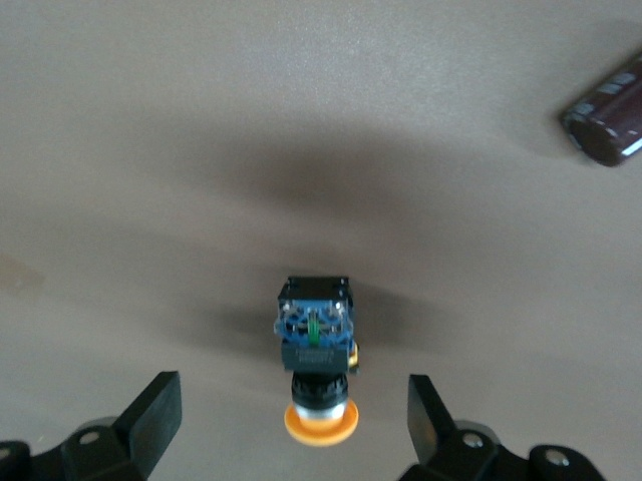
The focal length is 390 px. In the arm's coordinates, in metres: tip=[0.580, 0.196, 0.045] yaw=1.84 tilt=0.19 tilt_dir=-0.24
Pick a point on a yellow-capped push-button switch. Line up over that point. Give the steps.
Yellow-capped push-button switch: at (315, 346)
Where the gripper would land: (303, 357)
Error right in the image ≈ 0.005 m
Error up in the image ≈ 0.007 m
Image right, in the arm's axes = (cos(yaw), sin(yaw)) = (cos(1.84), sin(1.84)) = (-0.266, 0.964)
Image up, in the arm's axes = (-sin(yaw), cos(yaw)) = (-0.964, -0.266)
Move = error right * image right + error up * image up = 0.005 * (-0.266, 0.964) + 0.007 * (-0.964, -0.266) = (-0.008, 0.003) m
Goal = tip + move = (0.580, 0.196) + (-0.008, 0.003) = (0.572, 0.199) m
Distance to move = sqrt((-0.008)^2 + 0.003^2) = 0.009 m
Lined up before the move (within 0.02 m)? 0.009 < 0.02, so yes
